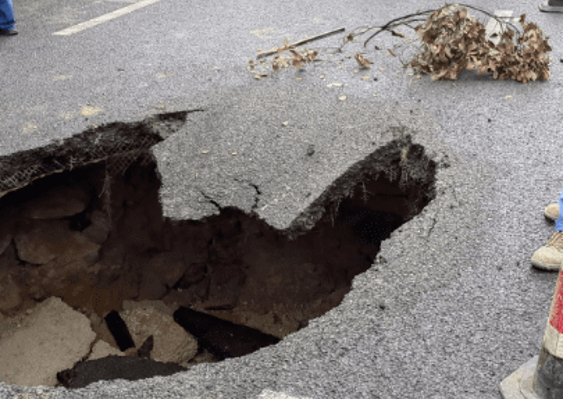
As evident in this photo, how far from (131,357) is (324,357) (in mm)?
1558

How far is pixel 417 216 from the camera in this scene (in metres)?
3.76

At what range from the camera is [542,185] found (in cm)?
406

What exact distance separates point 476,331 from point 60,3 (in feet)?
23.5

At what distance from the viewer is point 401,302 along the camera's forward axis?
307 cm

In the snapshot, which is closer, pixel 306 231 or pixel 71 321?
pixel 306 231

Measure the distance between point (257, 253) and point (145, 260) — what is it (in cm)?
81

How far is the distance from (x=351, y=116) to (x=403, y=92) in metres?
0.75

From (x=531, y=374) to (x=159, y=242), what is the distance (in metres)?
2.74

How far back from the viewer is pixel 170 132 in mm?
4910

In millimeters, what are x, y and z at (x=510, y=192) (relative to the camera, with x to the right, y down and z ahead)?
(1201, -37, 3988)

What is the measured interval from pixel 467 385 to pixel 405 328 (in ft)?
1.21

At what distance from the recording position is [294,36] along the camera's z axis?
280 inches

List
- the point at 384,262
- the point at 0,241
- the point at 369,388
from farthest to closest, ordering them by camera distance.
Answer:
the point at 0,241, the point at 384,262, the point at 369,388

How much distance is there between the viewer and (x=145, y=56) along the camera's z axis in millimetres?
6485

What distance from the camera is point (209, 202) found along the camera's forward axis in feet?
13.2

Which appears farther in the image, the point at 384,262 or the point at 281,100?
the point at 281,100

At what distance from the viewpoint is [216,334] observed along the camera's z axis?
4.60 metres

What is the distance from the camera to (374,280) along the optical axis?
10.6 feet

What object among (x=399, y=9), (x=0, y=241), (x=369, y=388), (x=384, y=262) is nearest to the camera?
(x=369, y=388)

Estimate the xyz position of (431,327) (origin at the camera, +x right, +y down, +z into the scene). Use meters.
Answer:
(0.57, 0.48, 2.91)

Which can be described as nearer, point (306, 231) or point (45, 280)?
point (306, 231)

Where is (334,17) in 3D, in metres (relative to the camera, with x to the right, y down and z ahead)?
(0.55, -1.88, 7.84)
